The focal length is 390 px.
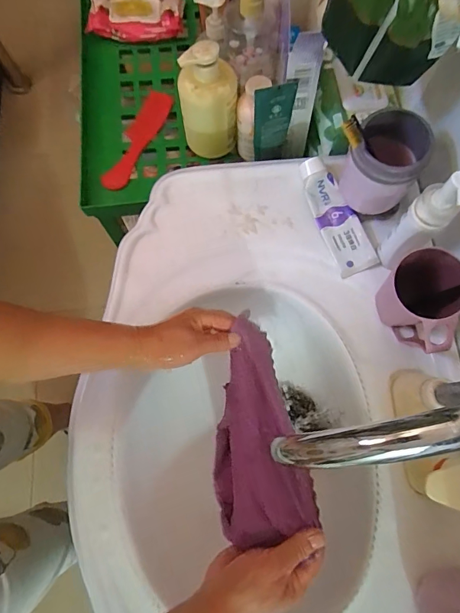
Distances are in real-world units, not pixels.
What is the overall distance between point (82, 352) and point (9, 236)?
3.098ft

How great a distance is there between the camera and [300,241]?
1.761ft

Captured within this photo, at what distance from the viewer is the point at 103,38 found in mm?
740

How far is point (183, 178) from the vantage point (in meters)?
0.560

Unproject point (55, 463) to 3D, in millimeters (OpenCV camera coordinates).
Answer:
(-476, 429, 1075)

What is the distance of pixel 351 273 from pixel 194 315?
0.767 feet

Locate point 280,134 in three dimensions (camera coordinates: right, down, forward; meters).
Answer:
(0.074, -0.253, 0.577)

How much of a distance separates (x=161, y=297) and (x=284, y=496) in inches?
11.06

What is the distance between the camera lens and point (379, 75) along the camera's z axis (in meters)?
0.404

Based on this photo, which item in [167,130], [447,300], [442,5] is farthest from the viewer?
[167,130]

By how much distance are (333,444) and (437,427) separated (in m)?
0.055

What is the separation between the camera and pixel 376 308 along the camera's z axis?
511mm

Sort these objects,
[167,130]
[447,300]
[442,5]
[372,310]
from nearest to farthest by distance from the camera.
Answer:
[442,5] → [447,300] → [372,310] → [167,130]

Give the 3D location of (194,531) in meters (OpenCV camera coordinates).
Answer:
(-0.048, 0.305, 0.531)

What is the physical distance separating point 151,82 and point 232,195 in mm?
370

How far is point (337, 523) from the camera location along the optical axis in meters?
0.460

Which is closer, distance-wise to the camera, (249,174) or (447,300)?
(447,300)

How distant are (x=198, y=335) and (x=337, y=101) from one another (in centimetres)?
40.7

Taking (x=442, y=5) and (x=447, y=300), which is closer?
(x=442, y=5)

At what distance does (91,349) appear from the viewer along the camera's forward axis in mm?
387

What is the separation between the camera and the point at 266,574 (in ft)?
1.118

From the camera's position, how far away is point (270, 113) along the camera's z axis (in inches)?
21.20

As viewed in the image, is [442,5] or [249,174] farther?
[249,174]
